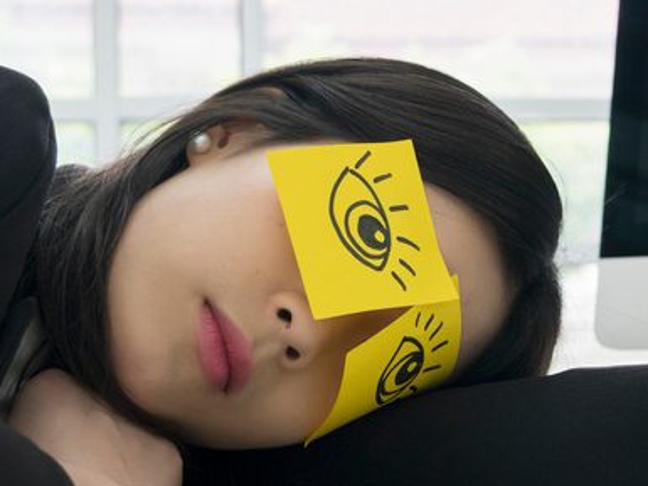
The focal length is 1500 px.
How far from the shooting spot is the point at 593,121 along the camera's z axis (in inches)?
157

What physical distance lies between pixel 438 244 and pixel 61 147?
297 centimetres

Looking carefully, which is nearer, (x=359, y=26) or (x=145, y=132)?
(x=145, y=132)

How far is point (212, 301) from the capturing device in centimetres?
86

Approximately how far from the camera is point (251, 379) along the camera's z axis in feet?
2.82

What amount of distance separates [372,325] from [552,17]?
343cm

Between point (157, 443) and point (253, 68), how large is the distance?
3098 millimetres

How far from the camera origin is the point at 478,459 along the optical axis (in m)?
0.89

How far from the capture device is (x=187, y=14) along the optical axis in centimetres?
392

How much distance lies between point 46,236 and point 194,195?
139mm

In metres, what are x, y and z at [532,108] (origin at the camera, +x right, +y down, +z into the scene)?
(0.55, -0.35, 3.97)

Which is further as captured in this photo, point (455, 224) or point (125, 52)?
point (125, 52)

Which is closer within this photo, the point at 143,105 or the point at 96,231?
the point at 96,231

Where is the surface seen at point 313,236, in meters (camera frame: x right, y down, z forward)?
(-0.01, 0.00, 0.82)

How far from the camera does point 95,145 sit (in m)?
3.76

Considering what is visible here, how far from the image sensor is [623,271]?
124 centimetres

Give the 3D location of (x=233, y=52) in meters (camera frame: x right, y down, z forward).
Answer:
(-0.24, -0.50, 3.96)

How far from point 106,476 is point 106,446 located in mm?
40

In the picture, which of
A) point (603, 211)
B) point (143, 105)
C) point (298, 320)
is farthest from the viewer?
point (143, 105)

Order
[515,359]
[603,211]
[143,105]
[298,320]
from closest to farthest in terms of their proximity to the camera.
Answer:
1. [298,320]
2. [515,359]
3. [603,211]
4. [143,105]

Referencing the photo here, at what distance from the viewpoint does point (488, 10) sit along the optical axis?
4.14 metres

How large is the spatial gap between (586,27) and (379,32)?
0.58 metres

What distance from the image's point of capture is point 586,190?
399 cm
